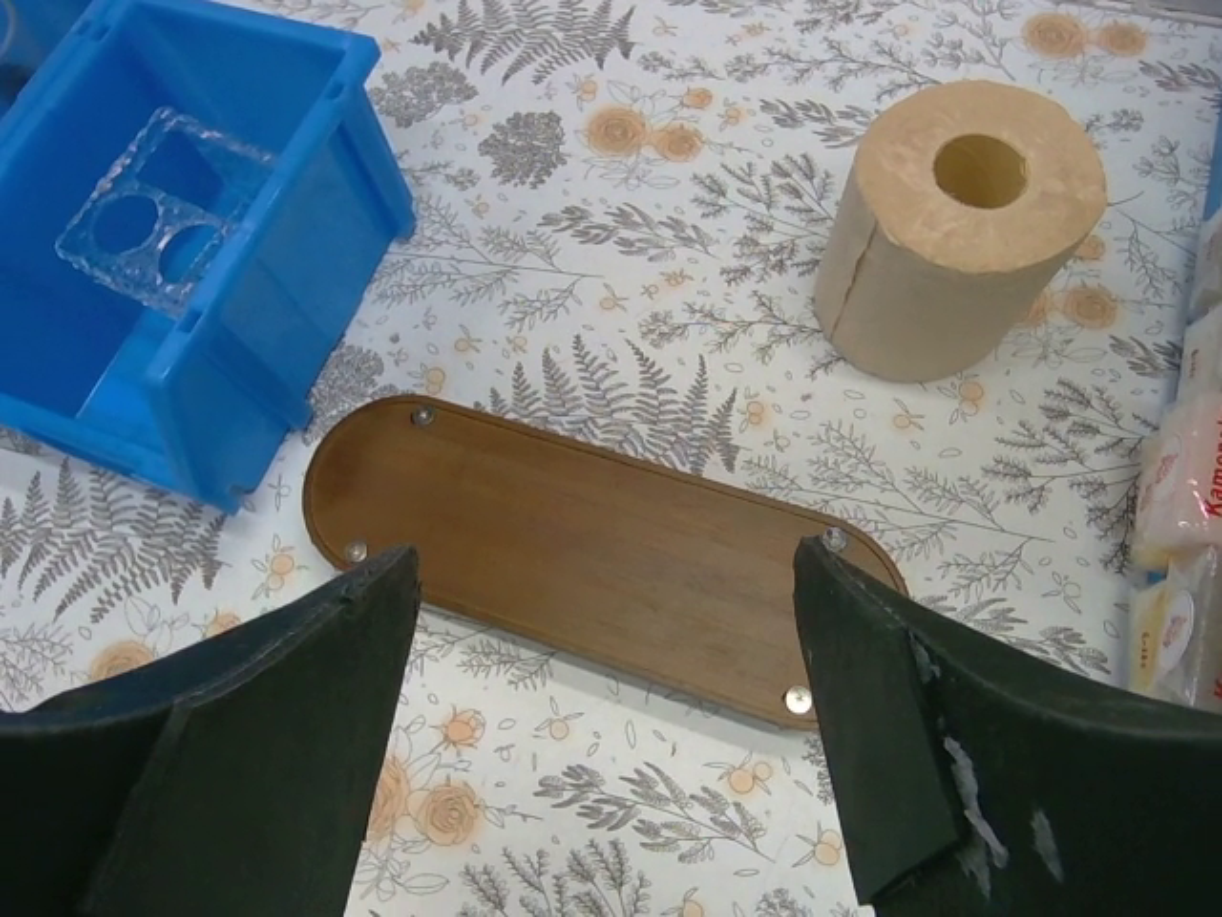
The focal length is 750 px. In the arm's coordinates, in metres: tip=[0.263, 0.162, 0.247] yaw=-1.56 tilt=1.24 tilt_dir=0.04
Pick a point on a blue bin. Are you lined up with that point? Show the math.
Blue bin: pixel (180, 392)
Going straight down, the gripper lands at: (648, 671)
Gap right in the picture ~ -0.200 m
Gap up in the picture ~ 0.111 m
Picture right, in the arm's axes = (cos(yaw), sin(yaw)) = (cos(-1.56), sin(-1.56)) = (0.011, -1.000)
Picture up, in the arm's axes = (-sin(yaw), cos(yaw)) = (1.000, 0.011)
Move = gap right * picture right + gap up * picture up = -0.200 * (0.011, -1.000) + 0.111 * (1.000, 0.011) = (0.109, 0.201) m
New position = tip + move = (0.263, 0.162) + (0.109, 0.201) = (0.372, 0.363) m
Length of the move = sqrt(0.109**2 + 0.201**2) = 0.229 m
Lined up (within 0.02 m)? 0.229 >= 0.02, so no
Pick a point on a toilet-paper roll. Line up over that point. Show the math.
Toilet-paper roll: pixel (978, 186)
Going straight down, the gripper lands at: (648, 671)
Gap right in the picture ~ 0.158 m
Gap up in the picture ~ 0.209 m
Picture right, in the arm's axes = (cos(yaw), sin(yaw)) = (cos(-1.56), sin(-1.56)) = (0.011, -1.000)
Picture up, in the arm's axes = (-sin(yaw), cos(yaw)) = (1.000, 0.011)
Move = gap right * picture right + gap up * picture up = 0.158 * (0.011, -1.000) + 0.209 * (1.000, 0.011) = (0.211, -0.156) m
New position = tip + move = (0.263, 0.162) + (0.211, -0.156) = (0.474, 0.006) m
Length of the move = sqrt(0.211**2 + (-0.156)**2) = 0.262 m
Lined up to begin with (within 0.02 m)? 0.262 >= 0.02, so no
